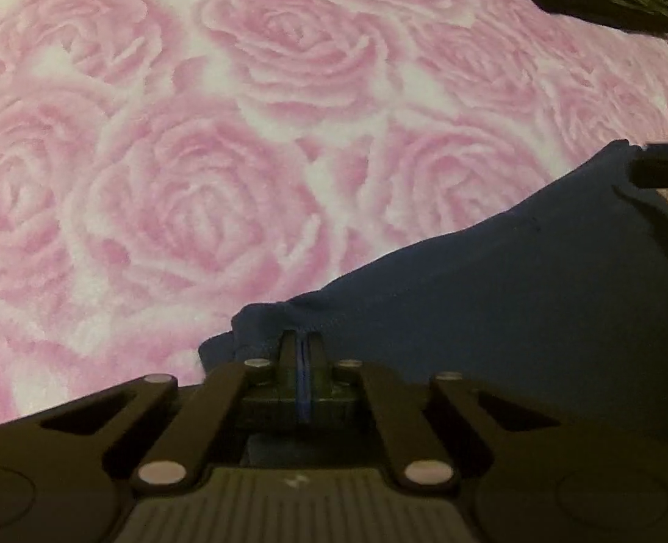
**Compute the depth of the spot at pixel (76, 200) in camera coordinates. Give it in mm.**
170

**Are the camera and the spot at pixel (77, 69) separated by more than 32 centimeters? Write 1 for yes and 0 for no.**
0

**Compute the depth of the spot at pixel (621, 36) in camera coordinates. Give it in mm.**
403

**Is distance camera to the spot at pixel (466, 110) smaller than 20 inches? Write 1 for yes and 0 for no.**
1

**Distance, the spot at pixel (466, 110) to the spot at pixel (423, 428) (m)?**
0.228

